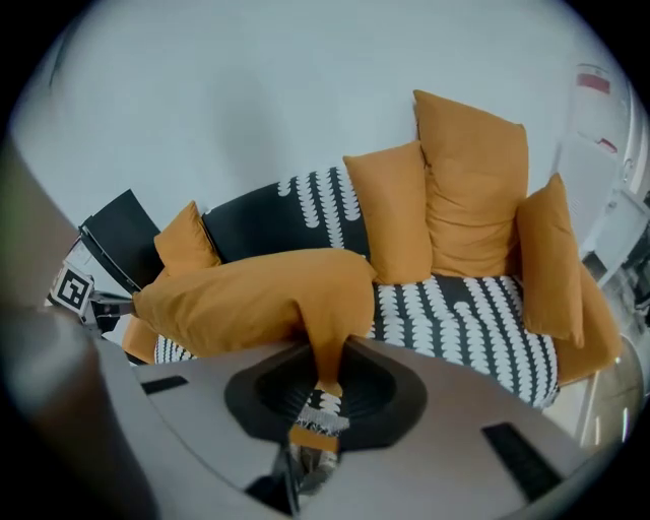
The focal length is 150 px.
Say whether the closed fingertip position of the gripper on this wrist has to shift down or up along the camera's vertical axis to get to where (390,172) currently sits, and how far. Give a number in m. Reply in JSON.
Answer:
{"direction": "up", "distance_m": 0.259}

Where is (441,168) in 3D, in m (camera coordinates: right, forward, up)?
(0.275, 0.285, 0.225)

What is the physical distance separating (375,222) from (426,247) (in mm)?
152

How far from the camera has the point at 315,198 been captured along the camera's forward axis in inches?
17.62

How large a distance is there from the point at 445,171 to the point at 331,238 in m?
0.375

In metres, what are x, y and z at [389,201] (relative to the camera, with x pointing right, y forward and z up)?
(0.143, 0.324, 0.137)

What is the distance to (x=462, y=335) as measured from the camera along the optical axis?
9.85 inches

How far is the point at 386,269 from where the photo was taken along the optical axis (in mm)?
385

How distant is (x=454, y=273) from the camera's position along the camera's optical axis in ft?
1.196

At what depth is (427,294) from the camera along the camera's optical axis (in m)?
0.357

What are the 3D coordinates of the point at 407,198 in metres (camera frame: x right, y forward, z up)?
(0.188, 0.319, 0.147)

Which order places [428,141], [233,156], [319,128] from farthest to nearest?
[233,156], [319,128], [428,141]

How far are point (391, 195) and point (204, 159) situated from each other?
2.150ft

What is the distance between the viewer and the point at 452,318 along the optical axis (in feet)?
0.928

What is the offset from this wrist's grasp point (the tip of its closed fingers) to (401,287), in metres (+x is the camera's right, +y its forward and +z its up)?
(0.206, 0.275, -0.017)

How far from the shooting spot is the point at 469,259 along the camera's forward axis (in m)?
0.333

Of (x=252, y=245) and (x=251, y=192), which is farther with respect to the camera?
(x=252, y=245)

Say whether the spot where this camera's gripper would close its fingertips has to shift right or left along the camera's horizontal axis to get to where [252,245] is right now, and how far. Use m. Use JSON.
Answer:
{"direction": "left", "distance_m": 0.284}

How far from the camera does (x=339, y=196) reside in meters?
0.432

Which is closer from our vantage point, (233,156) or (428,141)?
(428,141)

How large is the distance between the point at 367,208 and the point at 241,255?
0.524 m

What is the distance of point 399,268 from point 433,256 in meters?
0.116

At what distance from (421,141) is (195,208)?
814 mm

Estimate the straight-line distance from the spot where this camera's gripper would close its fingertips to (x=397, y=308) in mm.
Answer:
294

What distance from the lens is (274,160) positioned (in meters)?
0.438

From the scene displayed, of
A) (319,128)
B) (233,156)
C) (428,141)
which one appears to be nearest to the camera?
(428,141)

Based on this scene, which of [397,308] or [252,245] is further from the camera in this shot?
[252,245]
